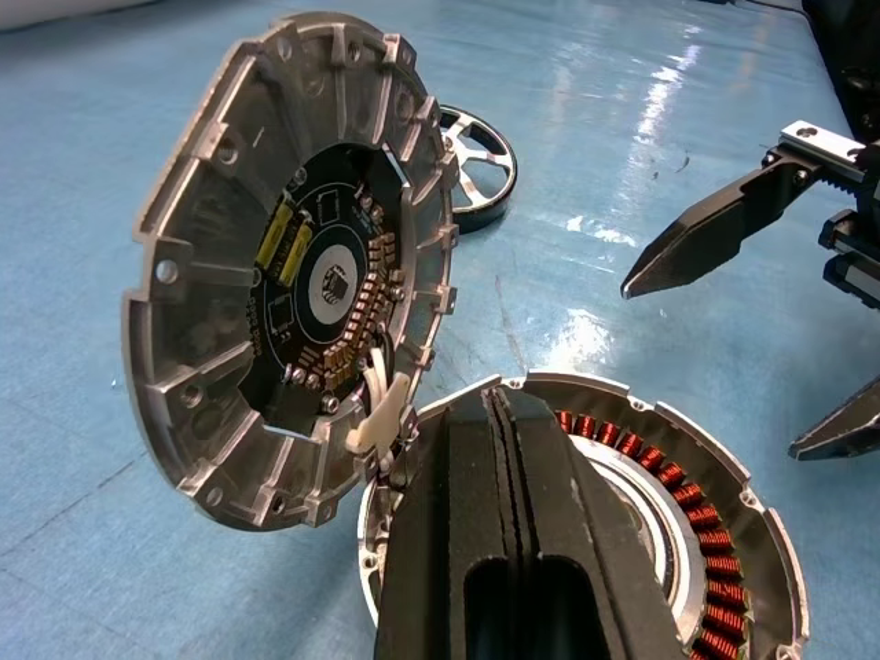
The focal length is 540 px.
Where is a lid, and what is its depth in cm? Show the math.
Location: (294, 230)
Edge pixels: (208, 514), (377, 31)
Size in pixels = sqrt((377 - 208)^2 + (514 - 31)^2) = 512 px
Physical size: about 8.2 cm
Distance from the camera = focal length * physical size / size in pixels = 540 * 8.2 / 512 = 8.6 cm
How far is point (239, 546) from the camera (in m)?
0.143
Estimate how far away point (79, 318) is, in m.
0.200
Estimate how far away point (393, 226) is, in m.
0.121
